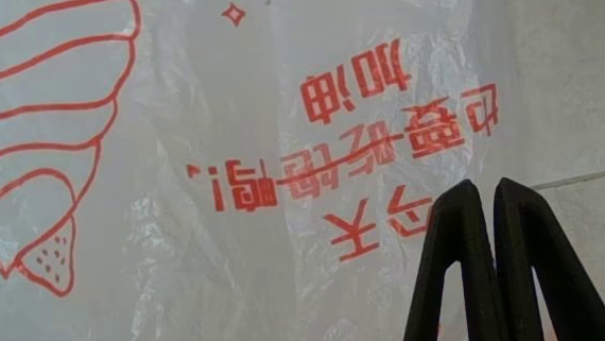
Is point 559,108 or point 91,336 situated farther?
point 559,108

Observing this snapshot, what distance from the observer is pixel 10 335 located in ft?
0.945

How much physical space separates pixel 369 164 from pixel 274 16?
7.5 centimetres

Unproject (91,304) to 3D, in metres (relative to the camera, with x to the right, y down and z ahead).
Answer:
(-0.077, 0.051, 0.274)

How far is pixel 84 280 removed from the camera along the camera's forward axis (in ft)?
0.906

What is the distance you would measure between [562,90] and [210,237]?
22.9cm

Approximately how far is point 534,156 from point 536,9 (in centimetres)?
8.3

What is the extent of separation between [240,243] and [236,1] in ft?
0.321

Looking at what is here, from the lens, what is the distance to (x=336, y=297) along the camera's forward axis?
27.2 centimetres

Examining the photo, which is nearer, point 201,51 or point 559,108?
point 201,51

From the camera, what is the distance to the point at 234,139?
27.8 cm

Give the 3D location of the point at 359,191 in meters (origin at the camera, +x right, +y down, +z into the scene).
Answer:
(0.023, 0.009, 0.280)

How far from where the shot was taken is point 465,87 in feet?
0.950

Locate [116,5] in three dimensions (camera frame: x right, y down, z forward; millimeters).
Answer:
(-67, -60, 281)

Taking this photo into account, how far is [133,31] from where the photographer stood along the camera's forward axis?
0.914 feet

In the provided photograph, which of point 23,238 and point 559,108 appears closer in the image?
point 23,238

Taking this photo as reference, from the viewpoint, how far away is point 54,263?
0.283m

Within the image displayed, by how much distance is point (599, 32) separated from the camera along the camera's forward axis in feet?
1.247

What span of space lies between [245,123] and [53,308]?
101 mm

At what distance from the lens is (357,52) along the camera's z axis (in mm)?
301

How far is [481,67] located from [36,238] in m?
0.190
